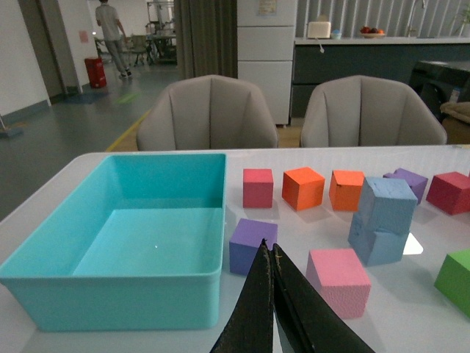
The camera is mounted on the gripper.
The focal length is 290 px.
Camera-to-purple cube seen at (416, 182) range?
(1) 13 cm (2) 111 cm (3) 55 cm (4) 27 cm
(3) 55 cm

How about the blue block seen at (387, 202), does it exceed 13 cm across?
(1) Yes (2) No
(2) No

